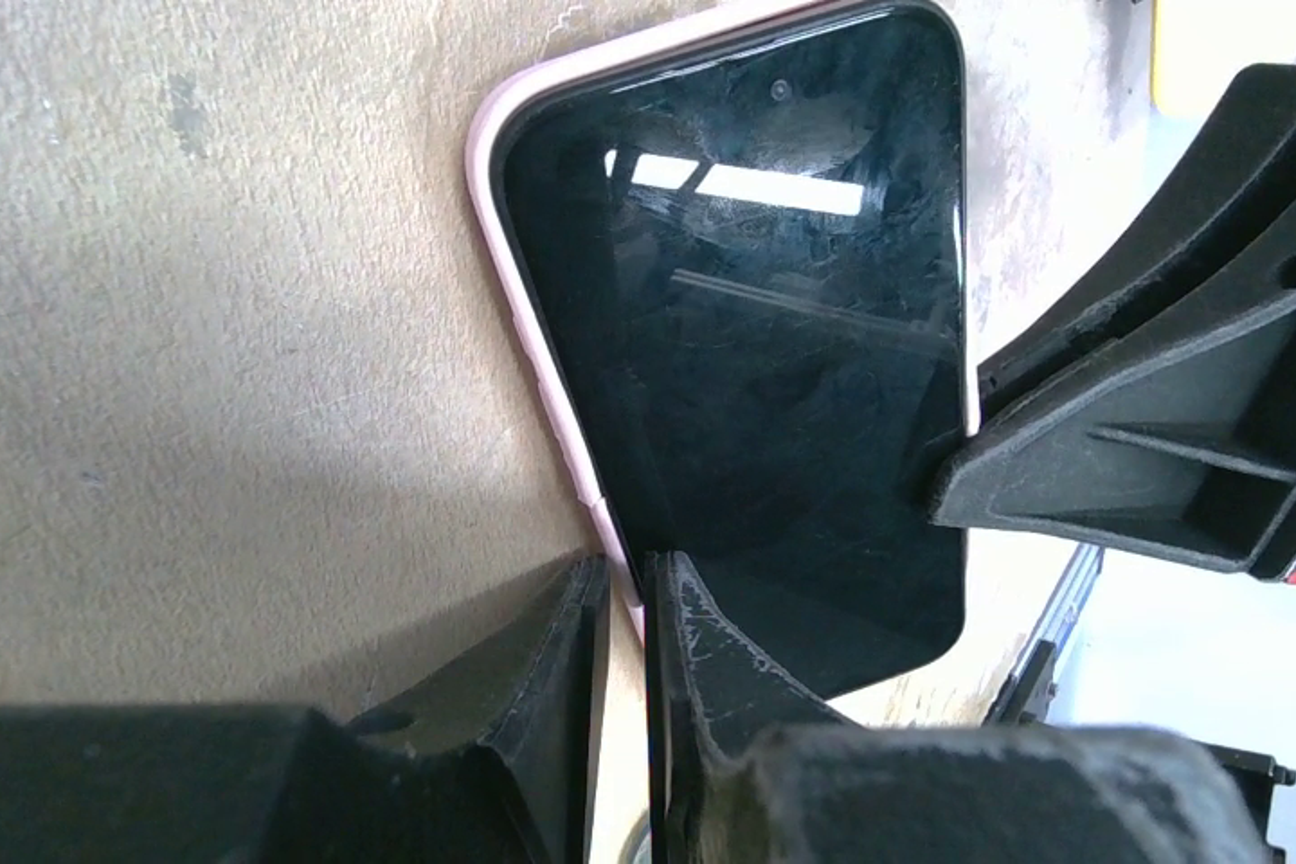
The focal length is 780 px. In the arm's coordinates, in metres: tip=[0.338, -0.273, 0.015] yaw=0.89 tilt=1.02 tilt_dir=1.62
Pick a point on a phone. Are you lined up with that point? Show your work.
Phone: at (717, 162)
Going straight down, the gripper lands at: (628, 570)
Error right in the picture ≈ 0.000 m
Error up in the picture ≈ 0.072 m
Picture right, in the arm's axes = (cos(yaw), sin(yaw)) = (cos(0.89), sin(0.89)) = (0.629, 0.777)
Picture up, in the arm's axes = (-sin(yaw), cos(yaw)) = (-0.777, 0.629)
Move = error right * picture right + error up * picture up = 0.000 * (0.629, 0.777) + 0.072 * (-0.777, 0.629) = (-0.056, 0.045) m
Goal = tip + move = (0.338, -0.273) + (-0.056, 0.045) = (0.282, -0.228) m
Distance to move = sqrt((-0.056)^2 + 0.045^2) = 0.072 m
Lined up (within 0.02 m)? 0.072 >= 0.02, so no
